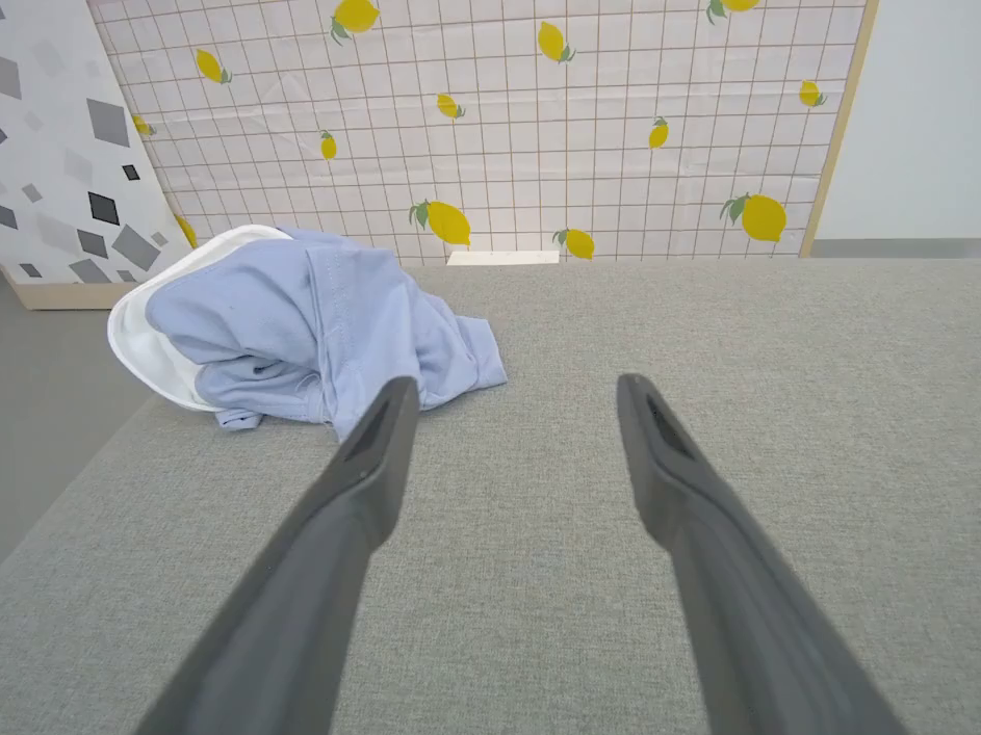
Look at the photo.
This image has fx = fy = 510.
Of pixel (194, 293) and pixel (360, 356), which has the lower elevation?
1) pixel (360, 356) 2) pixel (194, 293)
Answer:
1) pixel (360, 356)
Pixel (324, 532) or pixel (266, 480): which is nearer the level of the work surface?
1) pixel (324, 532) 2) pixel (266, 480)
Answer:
2) pixel (266, 480)
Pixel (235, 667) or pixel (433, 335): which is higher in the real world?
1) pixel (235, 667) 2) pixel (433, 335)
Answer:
1) pixel (235, 667)
